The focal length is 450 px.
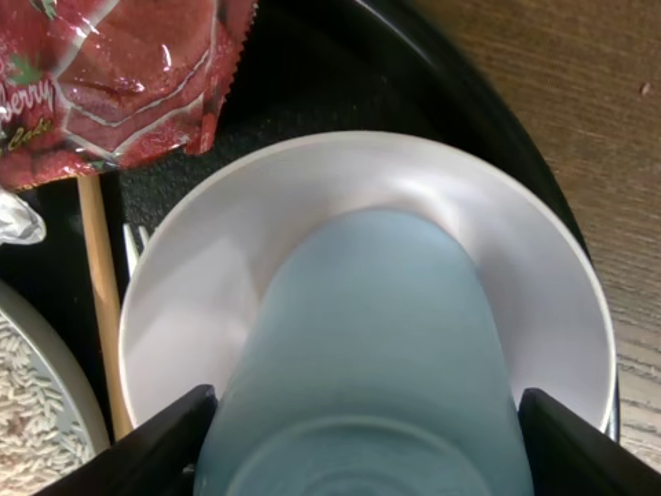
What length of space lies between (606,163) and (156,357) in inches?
5.77

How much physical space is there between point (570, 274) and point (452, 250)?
0.095 feet

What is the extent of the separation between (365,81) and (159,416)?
108 mm

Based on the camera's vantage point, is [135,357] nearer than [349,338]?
No

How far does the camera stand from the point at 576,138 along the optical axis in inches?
5.39

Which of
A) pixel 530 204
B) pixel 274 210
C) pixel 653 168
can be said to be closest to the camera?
pixel 530 204

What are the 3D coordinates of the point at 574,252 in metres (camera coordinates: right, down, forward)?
(0.054, 0.001, 0.095)

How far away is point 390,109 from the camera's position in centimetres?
14.0

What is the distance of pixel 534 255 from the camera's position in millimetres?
104

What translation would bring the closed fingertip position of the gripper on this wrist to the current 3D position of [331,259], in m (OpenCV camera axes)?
(-0.007, -0.032, 0.010)

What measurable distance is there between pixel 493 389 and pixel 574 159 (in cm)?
9.3

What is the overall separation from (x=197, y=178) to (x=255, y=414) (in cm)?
9.8

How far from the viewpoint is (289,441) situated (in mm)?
68

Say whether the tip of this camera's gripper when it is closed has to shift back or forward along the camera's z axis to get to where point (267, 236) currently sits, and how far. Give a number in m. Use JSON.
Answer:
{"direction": "forward", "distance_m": 0.026}

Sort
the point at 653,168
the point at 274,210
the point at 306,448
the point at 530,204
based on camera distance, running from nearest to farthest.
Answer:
the point at 306,448
the point at 530,204
the point at 274,210
the point at 653,168

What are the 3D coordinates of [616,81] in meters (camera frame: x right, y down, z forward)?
(0.089, -0.052, 0.132)

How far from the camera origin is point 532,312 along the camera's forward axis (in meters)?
0.11

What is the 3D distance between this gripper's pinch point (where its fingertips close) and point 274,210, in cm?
5.3

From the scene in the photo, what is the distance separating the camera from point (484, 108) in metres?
0.12

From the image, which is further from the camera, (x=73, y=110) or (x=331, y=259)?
(x=73, y=110)

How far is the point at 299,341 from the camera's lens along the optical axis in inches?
3.29

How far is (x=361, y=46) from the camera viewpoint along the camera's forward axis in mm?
132

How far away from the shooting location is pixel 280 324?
9.2 cm

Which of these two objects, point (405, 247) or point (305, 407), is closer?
point (305, 407)

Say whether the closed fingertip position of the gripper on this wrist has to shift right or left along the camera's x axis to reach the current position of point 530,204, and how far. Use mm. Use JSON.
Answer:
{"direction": "right", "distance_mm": 36}

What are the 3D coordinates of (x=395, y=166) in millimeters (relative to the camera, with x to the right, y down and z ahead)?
(15, -19, 102)
